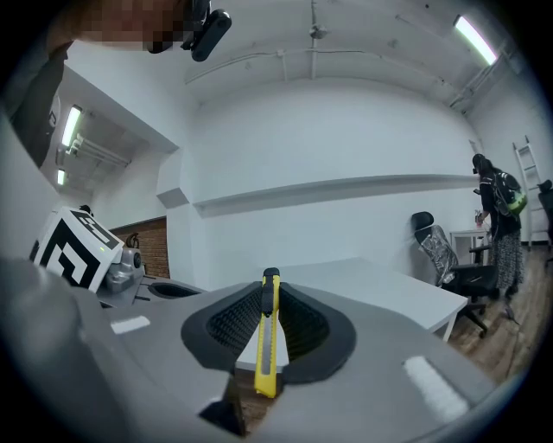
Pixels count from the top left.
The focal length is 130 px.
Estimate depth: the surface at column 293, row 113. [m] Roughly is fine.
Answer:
~1.20 m.
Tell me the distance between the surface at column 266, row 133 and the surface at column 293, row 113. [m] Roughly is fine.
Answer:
~0.39 m.
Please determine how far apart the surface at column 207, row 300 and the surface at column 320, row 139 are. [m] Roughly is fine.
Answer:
~1.42 m.
